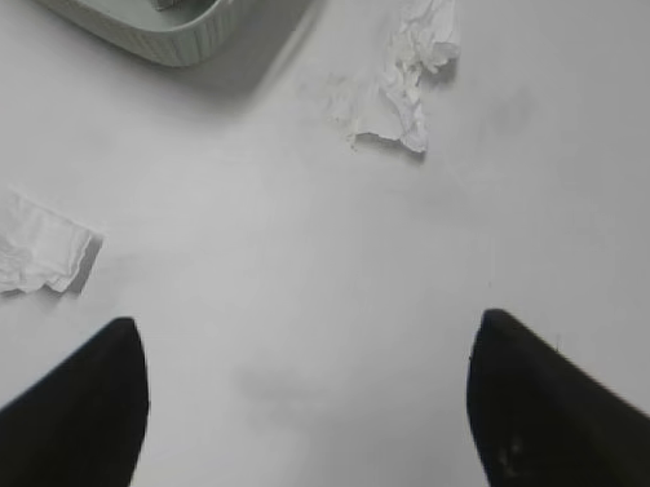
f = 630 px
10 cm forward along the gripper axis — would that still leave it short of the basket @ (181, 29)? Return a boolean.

True

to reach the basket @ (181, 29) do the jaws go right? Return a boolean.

False

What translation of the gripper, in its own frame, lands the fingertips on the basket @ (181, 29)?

Left: 5.8 cm; up: 3.7 cm; forward: 21.5 cm

